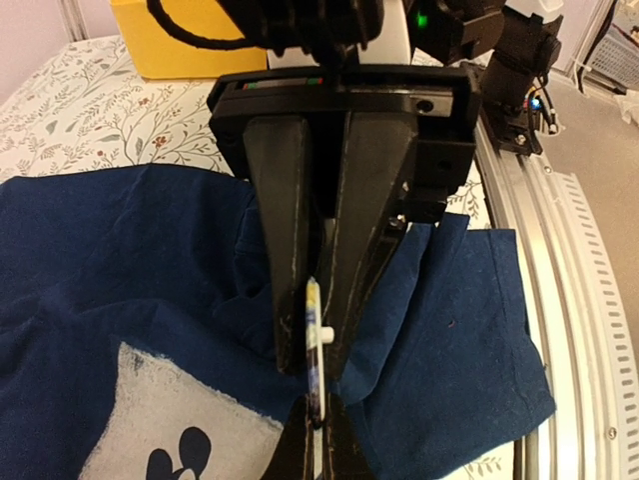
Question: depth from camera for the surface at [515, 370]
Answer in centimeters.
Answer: approx. 19.7 cm

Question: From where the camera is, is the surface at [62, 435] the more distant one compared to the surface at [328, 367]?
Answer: yep

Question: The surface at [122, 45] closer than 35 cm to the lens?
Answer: nope

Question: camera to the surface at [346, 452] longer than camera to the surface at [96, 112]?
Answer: nope

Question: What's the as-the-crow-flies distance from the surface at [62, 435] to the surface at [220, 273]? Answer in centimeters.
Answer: approx. 16.3 cm

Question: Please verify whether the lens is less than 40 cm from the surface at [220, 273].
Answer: yep

